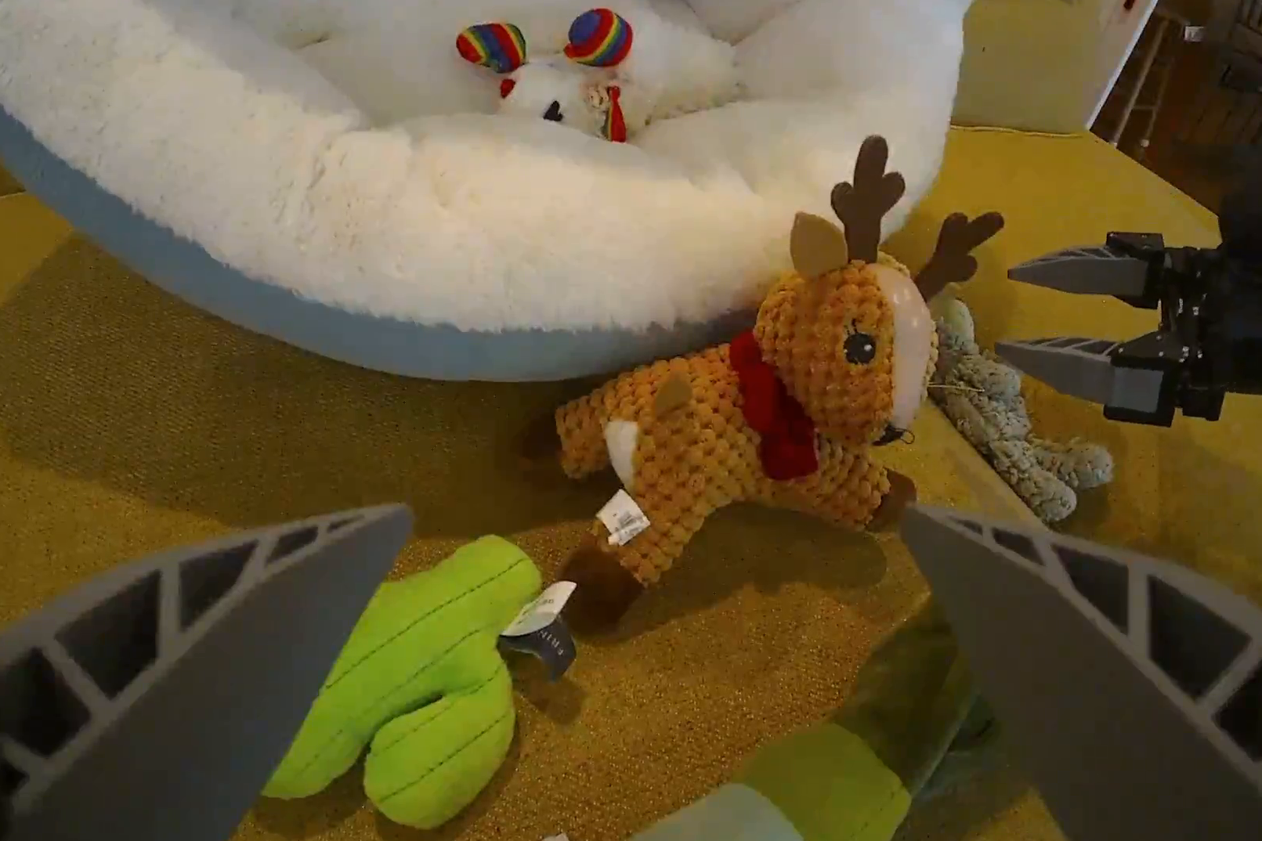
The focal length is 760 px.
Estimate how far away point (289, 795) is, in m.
0.189
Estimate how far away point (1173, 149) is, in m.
3.154
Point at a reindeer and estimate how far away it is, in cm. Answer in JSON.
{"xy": [771, 417], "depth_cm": 27.8}
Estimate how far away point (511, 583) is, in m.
0.245
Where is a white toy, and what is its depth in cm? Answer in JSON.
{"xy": [980, 395], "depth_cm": 43.0}
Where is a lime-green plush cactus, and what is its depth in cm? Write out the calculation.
Location: (416, 692)
Endpoints: (370, 799), (513, 544)
Apparent size = √((513 - 370)² + (799 - 544)²) = 292 px
Real size ≈ 8.7 cm
Depth = focal length · real size / apparent size = 760 · 8.7 / 292 = 22.6 cm
